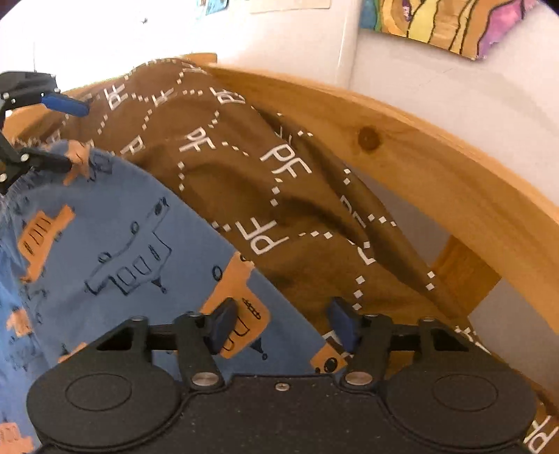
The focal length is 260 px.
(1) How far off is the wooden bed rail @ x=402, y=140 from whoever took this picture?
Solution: 15.9 centimeters
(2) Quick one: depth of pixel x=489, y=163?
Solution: 11.7 centimeters
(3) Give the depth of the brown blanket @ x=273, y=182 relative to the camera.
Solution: 18.1 centimeters
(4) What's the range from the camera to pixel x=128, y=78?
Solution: 22.3 centimeters
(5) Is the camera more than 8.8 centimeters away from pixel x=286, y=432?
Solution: Nope
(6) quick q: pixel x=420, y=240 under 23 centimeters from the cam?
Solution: Yep
